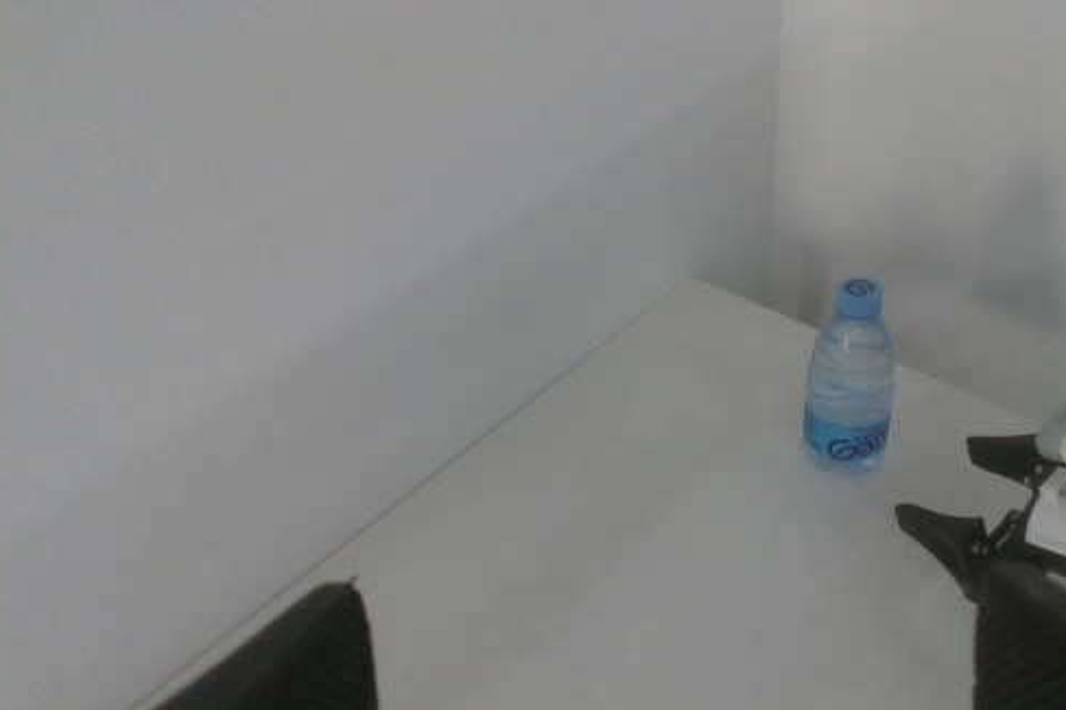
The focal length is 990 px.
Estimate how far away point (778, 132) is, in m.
1.006
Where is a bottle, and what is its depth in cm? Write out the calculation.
Pixel: (850, 359)
Endpoints: (808, 369), (893, 376)
Size in the image = sqrt((893 - 808)**2 + (376 - 369)**2) = 85 px
Real size ~ 6.0 cm
Depth = focal length * real size / size in the image = 990 * 6.0 / 85 = 69.9 cm
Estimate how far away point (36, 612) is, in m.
0.572
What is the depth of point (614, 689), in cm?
64.8
